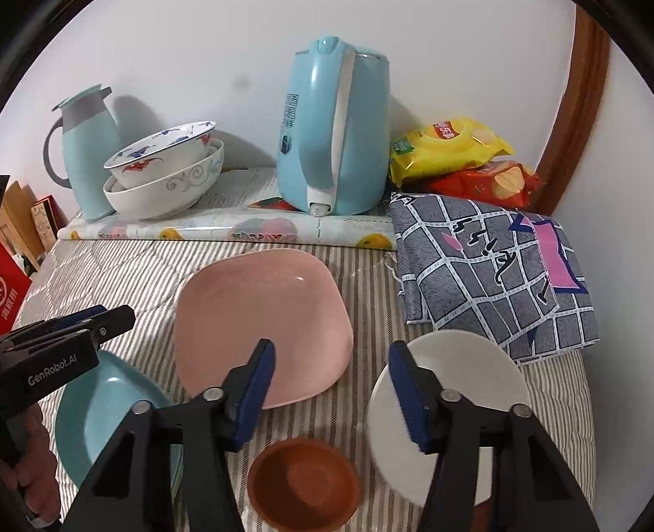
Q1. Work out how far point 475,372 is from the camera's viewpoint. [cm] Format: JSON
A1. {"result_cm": 15.5}

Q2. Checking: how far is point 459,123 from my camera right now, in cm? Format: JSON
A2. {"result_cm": 29.5}

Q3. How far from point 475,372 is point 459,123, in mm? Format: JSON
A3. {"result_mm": 333}

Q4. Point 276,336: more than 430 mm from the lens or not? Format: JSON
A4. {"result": false}

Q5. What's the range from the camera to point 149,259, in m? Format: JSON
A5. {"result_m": 0.270}

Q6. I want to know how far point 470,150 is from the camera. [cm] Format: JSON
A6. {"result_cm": 27.5}

